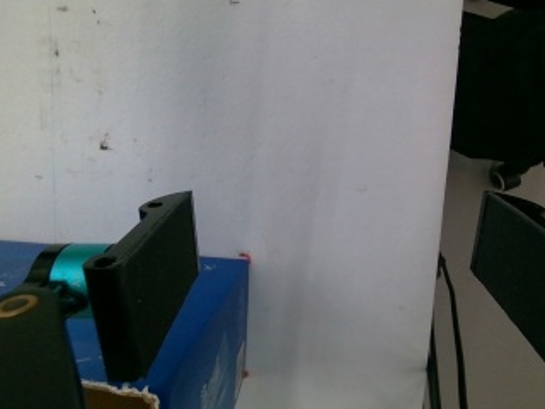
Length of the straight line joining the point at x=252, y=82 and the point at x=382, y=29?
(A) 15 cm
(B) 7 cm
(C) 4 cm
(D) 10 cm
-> D
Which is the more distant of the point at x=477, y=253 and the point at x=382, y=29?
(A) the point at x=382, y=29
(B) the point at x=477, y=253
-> A
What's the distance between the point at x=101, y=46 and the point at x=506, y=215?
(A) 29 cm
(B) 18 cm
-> A
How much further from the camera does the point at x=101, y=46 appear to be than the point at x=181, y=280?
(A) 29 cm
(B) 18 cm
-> B
